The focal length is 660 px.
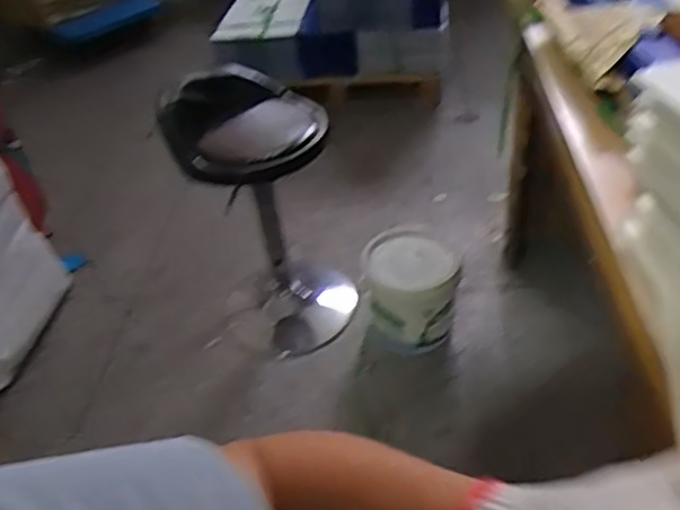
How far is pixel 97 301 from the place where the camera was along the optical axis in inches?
74.66

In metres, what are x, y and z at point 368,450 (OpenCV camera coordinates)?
(0.015, 0.105, 0.352)

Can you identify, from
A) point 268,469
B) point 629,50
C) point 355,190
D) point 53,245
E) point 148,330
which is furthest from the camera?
point 355,190

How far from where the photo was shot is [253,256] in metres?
1.911

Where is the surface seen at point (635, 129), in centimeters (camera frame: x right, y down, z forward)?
(27.4, -11.7, 60.8)

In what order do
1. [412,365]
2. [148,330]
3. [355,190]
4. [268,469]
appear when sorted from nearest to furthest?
[268,469]
[412,365]
[148,330]
[355,190]

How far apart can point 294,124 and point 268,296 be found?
20.93 inches

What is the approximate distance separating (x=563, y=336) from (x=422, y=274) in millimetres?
442

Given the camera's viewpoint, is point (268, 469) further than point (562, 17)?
No

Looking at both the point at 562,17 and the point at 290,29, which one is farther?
the point at 290,29

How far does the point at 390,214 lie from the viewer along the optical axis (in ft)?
7.367

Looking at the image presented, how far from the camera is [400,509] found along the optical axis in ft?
1.043

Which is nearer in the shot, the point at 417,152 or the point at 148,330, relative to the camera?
the point at 148,330

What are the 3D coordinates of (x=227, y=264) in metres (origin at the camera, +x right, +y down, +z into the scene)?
(-0.340, 0.029, 1.976)

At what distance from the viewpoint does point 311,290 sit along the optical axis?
188.6 centimetres

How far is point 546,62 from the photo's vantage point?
103.7 centimetres

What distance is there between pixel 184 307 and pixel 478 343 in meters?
0.926

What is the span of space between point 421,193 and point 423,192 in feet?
0.050

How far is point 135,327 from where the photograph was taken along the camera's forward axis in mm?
1952

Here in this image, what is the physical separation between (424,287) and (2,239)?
1.046 metres

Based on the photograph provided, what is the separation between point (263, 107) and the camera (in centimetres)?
156.3

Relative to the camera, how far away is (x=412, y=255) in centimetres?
168.3

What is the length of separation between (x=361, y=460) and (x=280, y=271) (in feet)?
5.056
